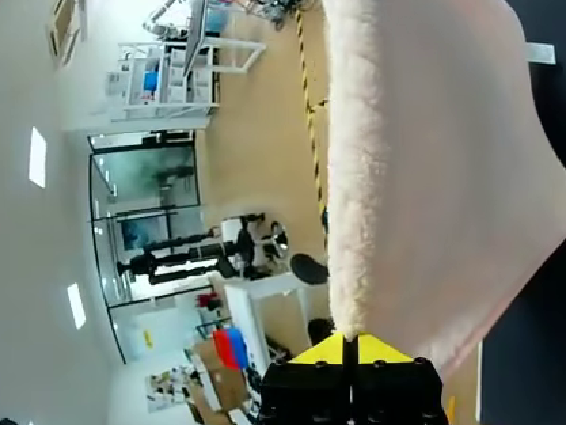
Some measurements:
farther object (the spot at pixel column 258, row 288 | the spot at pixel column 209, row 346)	the spot at pixel column 209, row 346
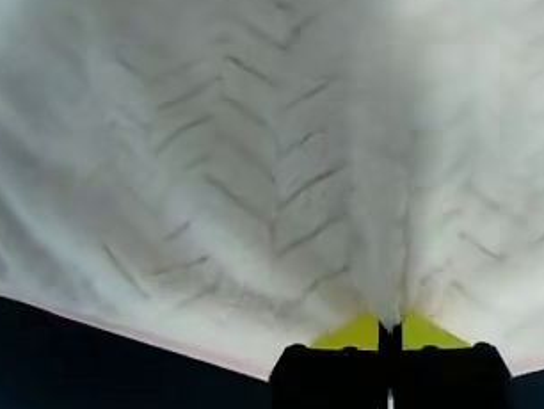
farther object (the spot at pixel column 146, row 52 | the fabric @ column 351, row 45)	the spot at pixel column 146, row 52
